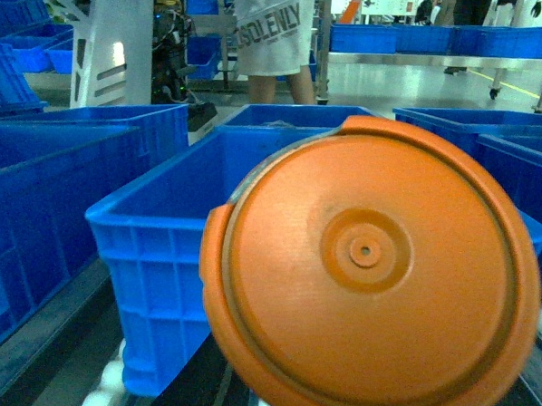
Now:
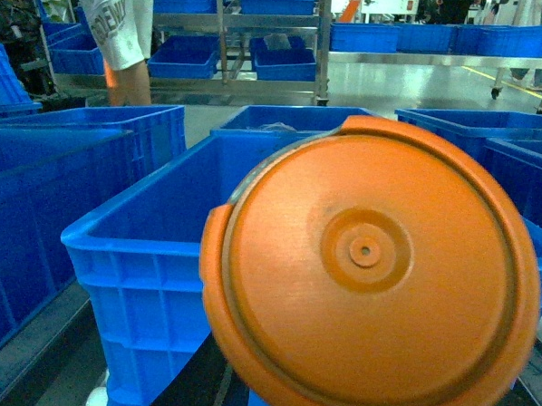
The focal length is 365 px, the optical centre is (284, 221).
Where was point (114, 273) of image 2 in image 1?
[133, 247]
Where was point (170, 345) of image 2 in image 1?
[183, 315]
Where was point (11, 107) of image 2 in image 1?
[19, 105]
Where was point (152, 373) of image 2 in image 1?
[165, 342]
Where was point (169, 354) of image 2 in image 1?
[181, 324]
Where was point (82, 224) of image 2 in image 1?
[103, 204]
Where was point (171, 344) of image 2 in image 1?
[184, 314]
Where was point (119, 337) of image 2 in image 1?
[135, 307]
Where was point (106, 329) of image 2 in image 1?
[124, 300]
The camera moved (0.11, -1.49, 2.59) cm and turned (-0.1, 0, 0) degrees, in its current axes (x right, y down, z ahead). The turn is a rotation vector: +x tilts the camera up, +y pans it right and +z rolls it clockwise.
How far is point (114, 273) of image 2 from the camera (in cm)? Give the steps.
In image 1: (133, 247)
Lens distortion: small
Corrected for the turn = (133, 247) rotated by (0.1, 0, 0) degrees = (133, 246)
Disparity in y = 246 - 273 = -27 px
Pixels from centre = 246 - 221 = 25 px
Depth = (focal length * move down - pixels from centre * move ahead) / disparity = (365 * (-1.49) - 25 * 2.59) / (-27) = (-543.85 - 64.75) / (-27) = -608.6 / (-27) = 22.5 cm
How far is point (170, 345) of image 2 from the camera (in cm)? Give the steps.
In image 1: (183, 315)
Lens distortion: small
Corrected for the turn = (183, 315) rotated by (0.1, 0, 0) degrees = (183, 314)
Disparity in y = 314 - 345 = -31 px
Pixels from centre = 314 - 221 = 93 px
Depth = (focal length * move down - pixels from centre * move ahead) / disparity = (365 * (-1.49) - 93 * 2.59) / (-31) = (-543.85 - 240.87) / (-31) = -784.72 / (-31) = 25.3 cm
